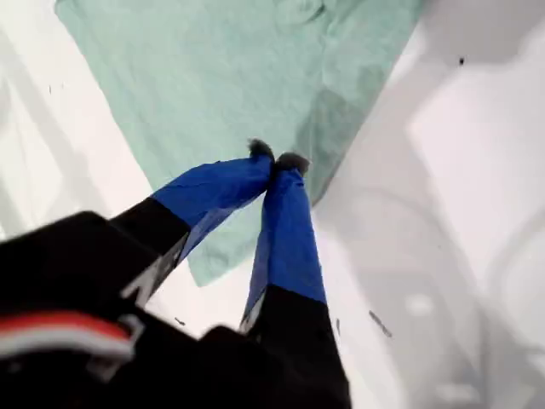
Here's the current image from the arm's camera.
depth from camera for pixel (429, 239)
[millimetres] Leave out the unit.

233

Tell me the distance from the viewpoint to pixel (426, 236). [millimetres] Leave out the unit.

233

How far away does pixel (442, 231) sit from the point where this was shot in millimetres? Leave out the unit.

228

For this image, determine the depth of pixel (454, 267). [millimetres] Leave out the unit.

228

distance from pixel (454, 267) to pixel (426, 236) in millimetres? Leave out the unit.

22

what's the real distance pixel (429, 239) to pixel (442, 231)
[millimetres] Leave out the unit.

9

